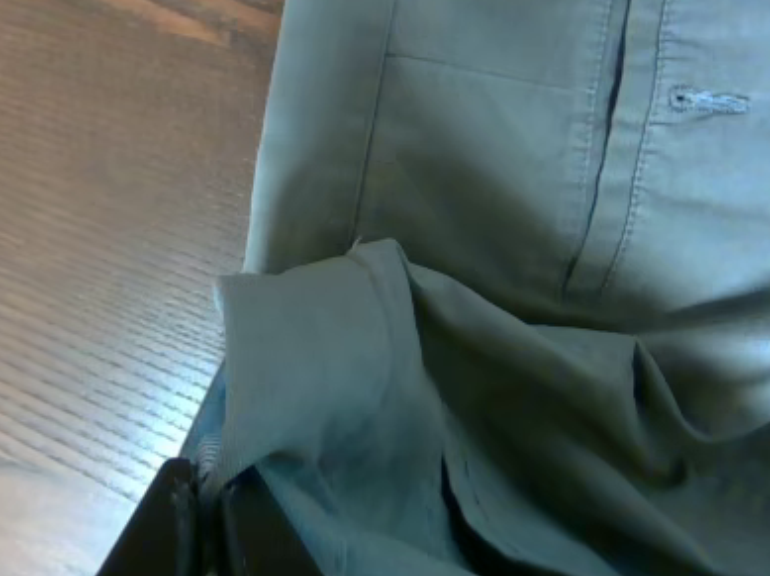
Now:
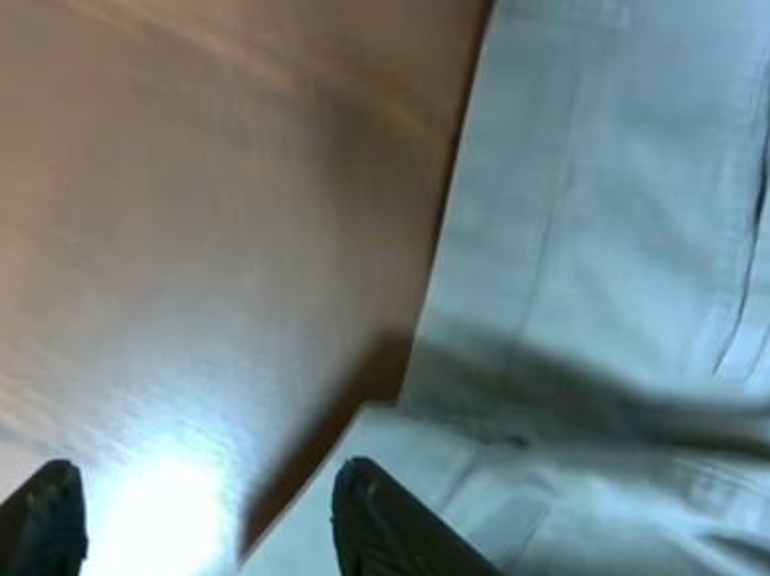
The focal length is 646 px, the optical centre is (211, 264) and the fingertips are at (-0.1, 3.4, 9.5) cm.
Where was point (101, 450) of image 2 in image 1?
[42, 452]
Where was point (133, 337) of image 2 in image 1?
[62, 330]
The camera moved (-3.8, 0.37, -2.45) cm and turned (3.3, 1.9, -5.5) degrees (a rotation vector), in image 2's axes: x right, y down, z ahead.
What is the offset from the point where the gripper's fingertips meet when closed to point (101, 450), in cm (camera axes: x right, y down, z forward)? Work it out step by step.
Same point in image 1: (42, 452)
Lens distortion: small
Corrected for the turn = (42, 452) rotated by (-3.3, -1.9, 5.5) degrees = (-4, 476)
Parallax in x = -4 − 101 = -105 px
Pixels from centre = -4 − 211 = -215 px
Depth = (focal length × move right − pixels from centre × move ahead) ÷ parallax = (646 × (-3.8) − (-215) × (-2.45)) ÷ (-105) = (-2454.8 − 526.75) ÷ (-105) = -2981.55 ÷ (-105) = 28.4 cm
Right of the camera = (x − centre x) × depth ÷ focal length = (101 − 211) × 28.4 ÷ 646 = -4.8 cm
Down from the camera = (y − centre y) × depth ÷ focal length = (450 − 264) × 28.4 ÷ 646 = 8.2 cm
Offset = (right, down, depth) − fingertips = (-4.8, 8.2, 28.4) − (-0.1, 3.4, 9.5) = (-4.7, 4.8, 18.9) cm
Would the fingertips close on that exact spot? no
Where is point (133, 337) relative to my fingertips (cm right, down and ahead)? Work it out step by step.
Same point in image 1: (62, 330)
Lens distortion: small
Corrected for the turn = (62, 330) rotated by (-3.3, -1.9, 5.5) degrees = (31, 353)
Parallax in x = 31 − 133 = -102 px
Pixels from centre = 31 − 211 = -180 px
Depth = (focal length × move right − pixels from centre × move ahead) ÷ parallax = (646 × (-3.8) − (-180) × (-2.45)) ÷ (-102) = (-2454.8 − 441) ÷ (-102) = -2895.8 ÷ (-102) = 28.4 cm
Right of the camera = (x − centre x) × depth ÷ focal length = (133 − 211) × 28.4 ÷ 646 = -3.4 cm
Down from the camera = (y − centre y) × depth ÷ focal length = (337 − 264) × 28.4 ÷ 646 = 3.2 cm
Offset = (right, down, depth) − fingertips = (-3.4, 3.2, 28.4) − (-0.1, 3.4, 9.5) = (-3.3, -0.2, 18.9) cm
Would the fingertips close on that exact spot? no
